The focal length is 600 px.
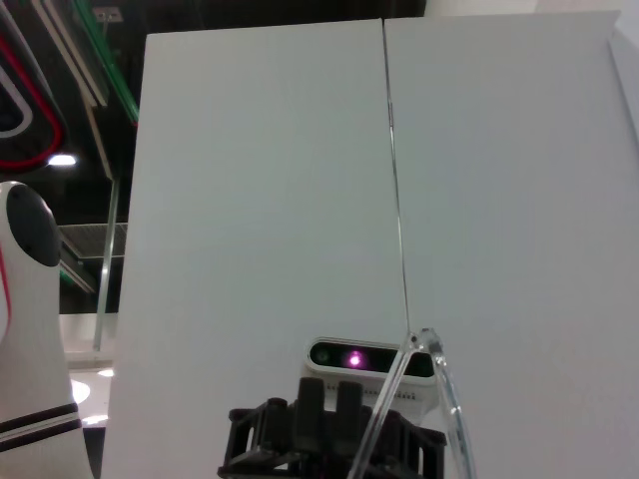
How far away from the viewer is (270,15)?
3.134 metres

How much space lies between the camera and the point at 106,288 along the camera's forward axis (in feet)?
13.586

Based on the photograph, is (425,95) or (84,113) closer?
(425,95)

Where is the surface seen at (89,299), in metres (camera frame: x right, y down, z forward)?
(-1.826, 0.454, 4.698)

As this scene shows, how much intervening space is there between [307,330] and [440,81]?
1.430 ft

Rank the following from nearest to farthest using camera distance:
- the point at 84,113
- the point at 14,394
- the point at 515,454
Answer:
the point at 14,394
the point at 515,454
the point at 84,113

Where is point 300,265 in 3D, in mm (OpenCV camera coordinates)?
(-35, 33, 803)

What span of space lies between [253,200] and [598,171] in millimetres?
492

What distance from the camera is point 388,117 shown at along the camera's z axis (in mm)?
895

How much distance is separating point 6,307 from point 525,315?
0.615 m

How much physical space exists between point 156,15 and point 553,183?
108.00 inches

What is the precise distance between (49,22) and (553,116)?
2.459m

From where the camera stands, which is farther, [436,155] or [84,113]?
[84,113]

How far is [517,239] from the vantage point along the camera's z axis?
2.710 ft

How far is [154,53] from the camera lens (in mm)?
933

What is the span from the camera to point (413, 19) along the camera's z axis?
0.965 m

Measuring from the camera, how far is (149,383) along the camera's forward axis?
0.739 m

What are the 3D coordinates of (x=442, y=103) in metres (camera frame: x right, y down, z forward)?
(0.174, -0.206, 0.906)

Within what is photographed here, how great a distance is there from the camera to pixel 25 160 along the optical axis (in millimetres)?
308

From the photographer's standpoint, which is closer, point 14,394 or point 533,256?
point 14,394

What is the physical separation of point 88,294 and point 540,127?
174.19 inches

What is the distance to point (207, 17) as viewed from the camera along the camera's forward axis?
3127 millimetres

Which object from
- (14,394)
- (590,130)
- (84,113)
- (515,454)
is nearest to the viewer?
(14,394)
